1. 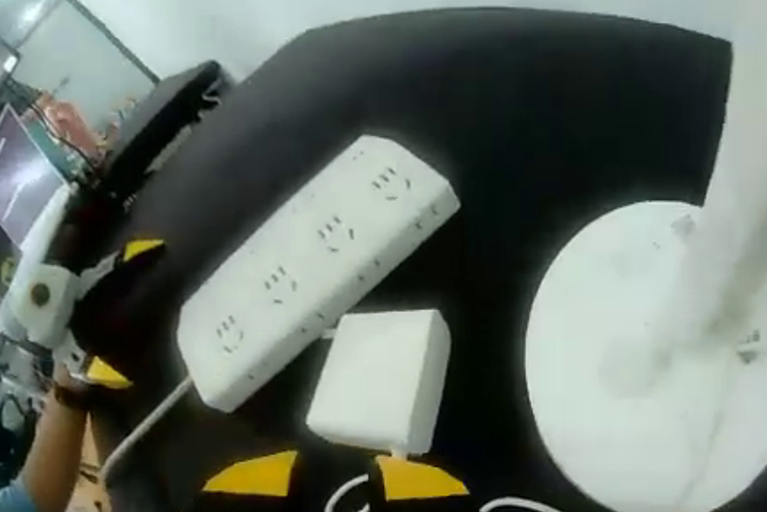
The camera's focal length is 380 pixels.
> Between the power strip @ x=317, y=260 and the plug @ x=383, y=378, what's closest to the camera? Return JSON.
{"result": "plug"}
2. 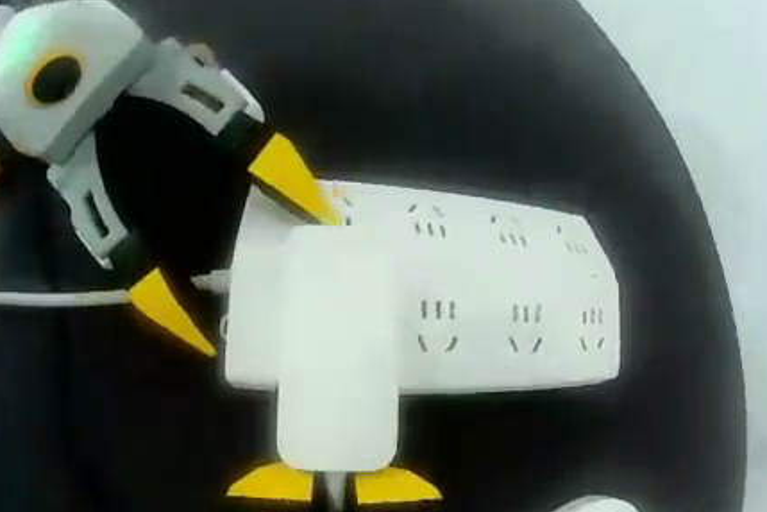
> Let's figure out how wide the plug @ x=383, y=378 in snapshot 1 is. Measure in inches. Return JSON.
{"result_in": 2.1}
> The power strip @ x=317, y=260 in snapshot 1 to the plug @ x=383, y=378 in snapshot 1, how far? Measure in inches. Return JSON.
{"result_in": 3.5}
